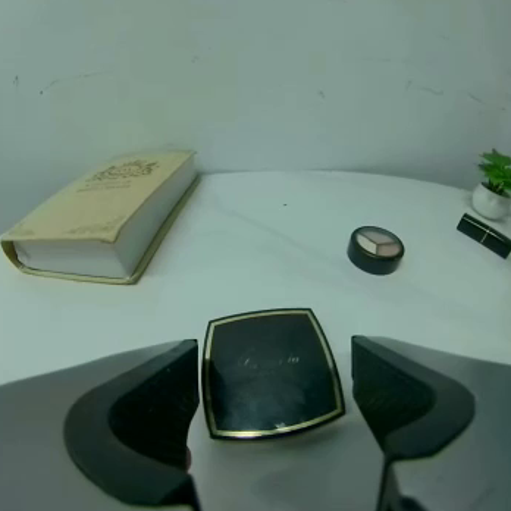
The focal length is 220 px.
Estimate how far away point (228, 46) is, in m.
0.248
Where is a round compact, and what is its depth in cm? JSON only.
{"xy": [375, 248], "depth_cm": 18.1}
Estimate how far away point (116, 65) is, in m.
0.230
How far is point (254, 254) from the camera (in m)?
0.198
